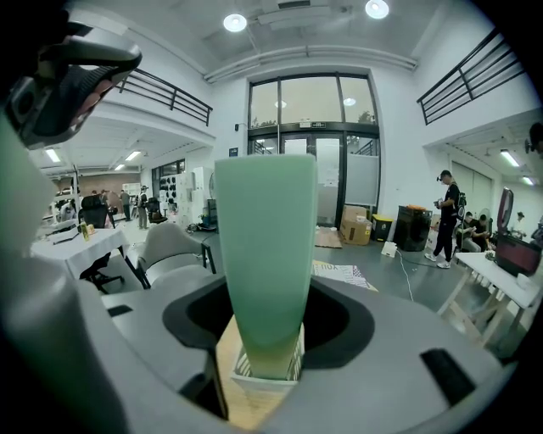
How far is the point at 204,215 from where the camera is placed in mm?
3073

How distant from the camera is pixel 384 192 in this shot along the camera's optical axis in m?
2.197

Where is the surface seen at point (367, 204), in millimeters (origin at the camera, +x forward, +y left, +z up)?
(2599, -2295, 223)

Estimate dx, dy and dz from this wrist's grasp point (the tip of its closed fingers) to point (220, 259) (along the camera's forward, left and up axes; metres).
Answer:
(1.633, 0.735, -0.618)

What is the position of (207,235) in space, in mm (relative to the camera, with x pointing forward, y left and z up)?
(2538, 1351, -451)

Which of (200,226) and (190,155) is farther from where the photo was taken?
(190,155)

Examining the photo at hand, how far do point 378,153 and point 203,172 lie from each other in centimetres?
439.4

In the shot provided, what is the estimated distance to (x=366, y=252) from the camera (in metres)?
1.805

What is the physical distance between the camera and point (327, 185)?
2795 millimetres

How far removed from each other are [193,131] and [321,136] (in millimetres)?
3076

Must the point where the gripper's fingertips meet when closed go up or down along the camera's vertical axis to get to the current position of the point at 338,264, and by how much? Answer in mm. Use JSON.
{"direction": "down", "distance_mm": 637}

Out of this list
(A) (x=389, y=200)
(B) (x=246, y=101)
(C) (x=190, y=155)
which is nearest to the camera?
(A) (x=389, y=200)

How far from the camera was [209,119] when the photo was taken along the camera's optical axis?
309.0cm

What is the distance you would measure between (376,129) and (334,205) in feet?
6.902

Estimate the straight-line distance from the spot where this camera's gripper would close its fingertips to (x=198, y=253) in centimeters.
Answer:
97.1

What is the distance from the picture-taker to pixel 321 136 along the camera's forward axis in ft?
8.580

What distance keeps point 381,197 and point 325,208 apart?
133.3 centimetres

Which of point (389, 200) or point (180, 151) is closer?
point (389, 200)

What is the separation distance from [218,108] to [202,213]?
309.0 centimetres

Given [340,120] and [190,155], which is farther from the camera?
[190,155]

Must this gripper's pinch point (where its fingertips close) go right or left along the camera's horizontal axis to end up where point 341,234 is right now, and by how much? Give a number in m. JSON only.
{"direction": "right", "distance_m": 1.533}

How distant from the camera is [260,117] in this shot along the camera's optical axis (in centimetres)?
301.2

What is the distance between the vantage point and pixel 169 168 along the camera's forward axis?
441.1 centimetres

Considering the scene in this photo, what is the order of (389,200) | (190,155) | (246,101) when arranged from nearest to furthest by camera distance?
(389,200)
(246,101)
(190,155)

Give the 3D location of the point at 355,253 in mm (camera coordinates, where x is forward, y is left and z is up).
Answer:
(1812, -1369, -635)

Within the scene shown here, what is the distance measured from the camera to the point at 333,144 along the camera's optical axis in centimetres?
256.0

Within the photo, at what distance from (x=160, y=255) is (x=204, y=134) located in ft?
10.876
